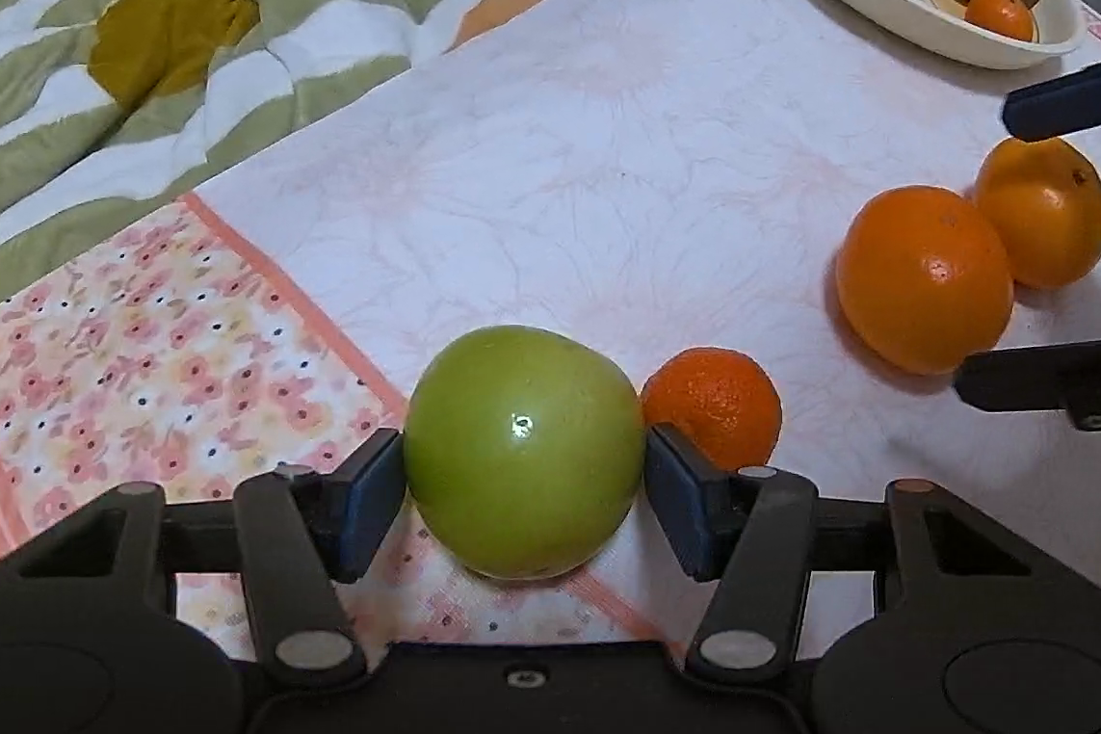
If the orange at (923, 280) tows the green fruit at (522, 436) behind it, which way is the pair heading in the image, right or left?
Right.
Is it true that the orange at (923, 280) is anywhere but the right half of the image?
No.
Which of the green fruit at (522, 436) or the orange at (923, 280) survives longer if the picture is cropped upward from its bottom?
The orange.
